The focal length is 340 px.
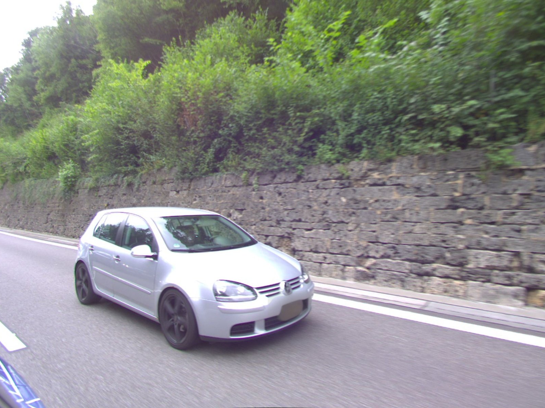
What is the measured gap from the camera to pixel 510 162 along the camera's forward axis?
16.0ft

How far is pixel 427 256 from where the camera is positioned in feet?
17.7

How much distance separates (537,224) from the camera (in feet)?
14.9

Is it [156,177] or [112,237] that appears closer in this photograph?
[112,237]

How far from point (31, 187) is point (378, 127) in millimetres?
24604

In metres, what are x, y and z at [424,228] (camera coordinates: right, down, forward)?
(2.46, 0.38, 5.48)

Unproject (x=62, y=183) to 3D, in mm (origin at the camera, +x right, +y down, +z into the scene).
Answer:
(-11343, -1074, 18455)

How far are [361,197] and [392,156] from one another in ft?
2.99

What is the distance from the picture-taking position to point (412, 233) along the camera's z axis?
5.64 m

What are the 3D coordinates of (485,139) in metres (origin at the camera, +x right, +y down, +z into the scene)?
(3.37, -0.99, 5.35)

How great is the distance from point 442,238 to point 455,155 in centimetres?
134

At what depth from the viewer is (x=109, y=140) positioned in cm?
1396

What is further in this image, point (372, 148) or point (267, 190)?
point (267, 190)

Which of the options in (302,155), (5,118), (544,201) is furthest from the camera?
(5,118)

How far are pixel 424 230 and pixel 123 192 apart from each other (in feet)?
36.2

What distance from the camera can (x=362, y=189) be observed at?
6.42m

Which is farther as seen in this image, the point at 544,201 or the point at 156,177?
the point at 156,177

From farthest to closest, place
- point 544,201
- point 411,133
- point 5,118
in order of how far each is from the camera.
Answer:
point 5,118, point 411,133, point 544,201

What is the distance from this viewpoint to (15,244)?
14.7m

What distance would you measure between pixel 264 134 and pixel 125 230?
409 cm

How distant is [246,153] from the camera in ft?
29.9

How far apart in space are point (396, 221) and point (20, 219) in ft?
86.8

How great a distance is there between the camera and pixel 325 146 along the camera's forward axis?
7.21 metres
